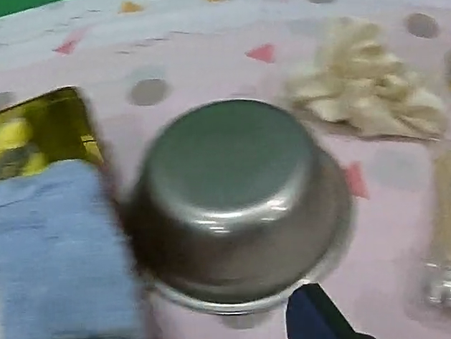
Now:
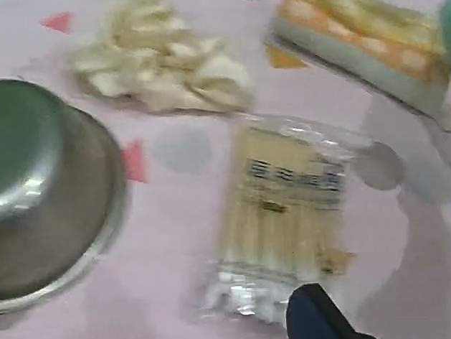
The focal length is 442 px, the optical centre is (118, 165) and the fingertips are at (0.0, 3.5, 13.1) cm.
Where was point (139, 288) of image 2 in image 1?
[369, 289]
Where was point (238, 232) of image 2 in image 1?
out of view
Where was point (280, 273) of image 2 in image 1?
out of view
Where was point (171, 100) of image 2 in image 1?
[382, 126]
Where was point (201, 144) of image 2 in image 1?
[409, 165]
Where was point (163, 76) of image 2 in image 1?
[376, 104]
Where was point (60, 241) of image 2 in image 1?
[301, 247]
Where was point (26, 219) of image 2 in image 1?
[277, 224]
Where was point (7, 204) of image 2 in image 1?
[263, 210]
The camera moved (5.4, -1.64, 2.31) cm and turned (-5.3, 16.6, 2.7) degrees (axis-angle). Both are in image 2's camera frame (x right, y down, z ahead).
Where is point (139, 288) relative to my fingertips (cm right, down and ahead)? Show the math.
Same point in image 1: (369, 289)
Lens distortion: too large to triangulate
Depth by eye ≈ 18.2 cm
Right of the camera = (x − centre x) × depth ÷ focal length = (139 − 118) × 18.2 ÷ 442 = 0.9 cm
Down from the camera = (y − centre y) × depth ÷ focal length = (288 − 165) × 18.2 ÷ 442 = 5.1 cm
Offset = (right, down, depth) − fingertips = (0.9, 5.1, 18.2) − (0.0, 3.5, 13.1) = (0.9, 1.6, 5.1) cm
Between the fingers? no
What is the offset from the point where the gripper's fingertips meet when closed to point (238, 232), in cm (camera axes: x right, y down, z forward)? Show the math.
Same point in image 1: out of view, so can't triangulate
Depth by eye ≈ 17.2 cm
Right of the camera ≈ 4.8 cm
Down from the camera ≈ 2.7 cm
Offset = (right, down, depth) − fingertips = (4.8, 2.7, 17.2) − (0.0, 3.5, 13.1) = (4.8, -0.8, 4.1) cm
Between the fingers? no
